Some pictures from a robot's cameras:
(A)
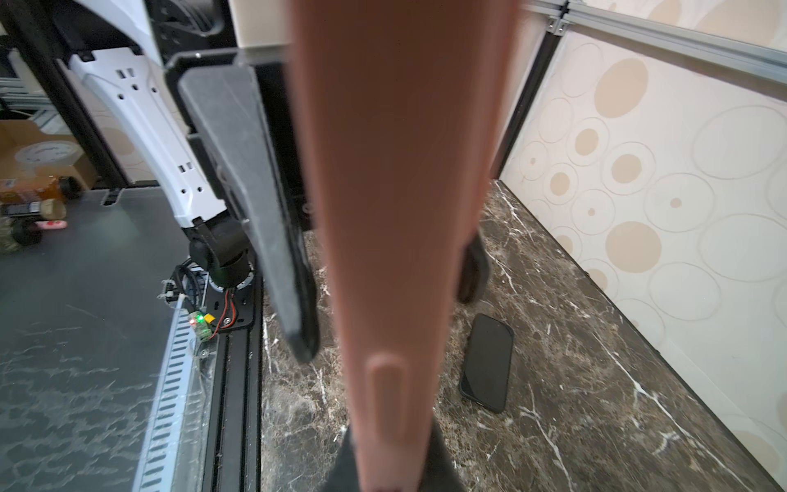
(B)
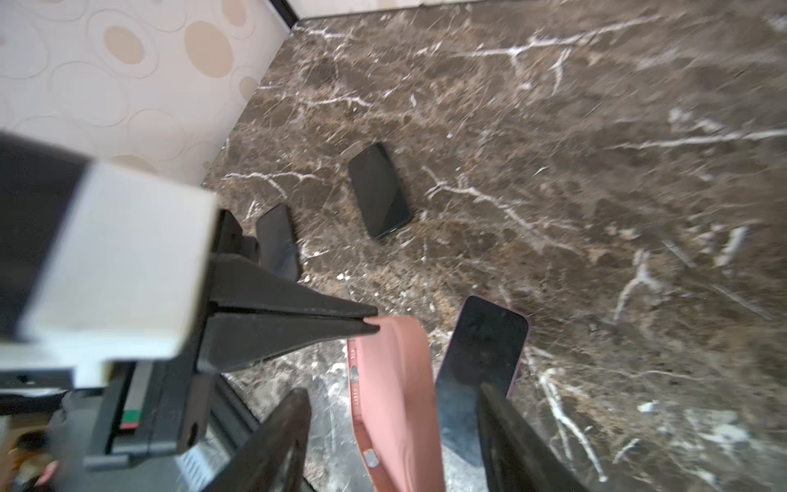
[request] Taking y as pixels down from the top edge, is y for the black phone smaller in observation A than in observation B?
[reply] No.
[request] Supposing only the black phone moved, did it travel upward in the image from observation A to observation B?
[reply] Yes.
